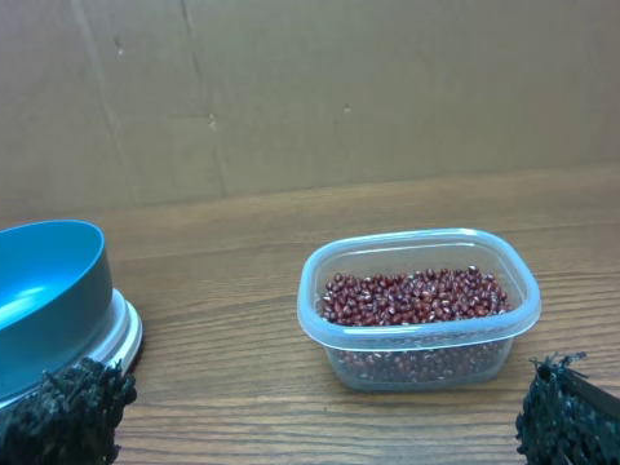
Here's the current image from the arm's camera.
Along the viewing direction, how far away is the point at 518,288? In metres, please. Somewhere near 0.276 m.
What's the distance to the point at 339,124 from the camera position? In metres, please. Roughly 0.585 m.
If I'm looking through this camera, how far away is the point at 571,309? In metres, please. Roughly 0.340 m from the viewpoint.
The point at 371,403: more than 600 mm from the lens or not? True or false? false
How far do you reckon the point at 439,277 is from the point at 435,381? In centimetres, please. Close to 8.4 cm.
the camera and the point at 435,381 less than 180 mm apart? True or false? false
